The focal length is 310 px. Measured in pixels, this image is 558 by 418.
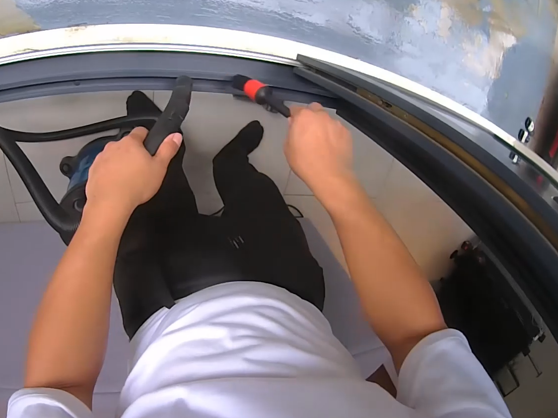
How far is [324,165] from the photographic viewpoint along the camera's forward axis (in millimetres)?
353

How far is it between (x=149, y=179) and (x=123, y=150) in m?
0.05

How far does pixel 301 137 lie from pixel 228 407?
0.961 ft

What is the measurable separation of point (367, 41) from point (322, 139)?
4.003 feet

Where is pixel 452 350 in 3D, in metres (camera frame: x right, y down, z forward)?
(0.184, 0.134, 0.249)

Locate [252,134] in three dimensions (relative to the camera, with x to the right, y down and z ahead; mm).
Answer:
(-96, -286, 1140)

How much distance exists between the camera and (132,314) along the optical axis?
41.1 cm

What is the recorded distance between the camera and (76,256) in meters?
0.25

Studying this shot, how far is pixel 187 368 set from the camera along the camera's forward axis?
24.0 cm

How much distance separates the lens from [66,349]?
0.22 m

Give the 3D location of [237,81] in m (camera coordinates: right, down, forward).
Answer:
(-0.064, -0.223, 0.498)

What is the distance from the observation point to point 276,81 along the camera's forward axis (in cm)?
54.8

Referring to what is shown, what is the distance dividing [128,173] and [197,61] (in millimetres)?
310

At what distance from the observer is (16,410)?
0.523ft

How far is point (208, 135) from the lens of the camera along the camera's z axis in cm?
116.3

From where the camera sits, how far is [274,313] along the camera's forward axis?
305 millimetres
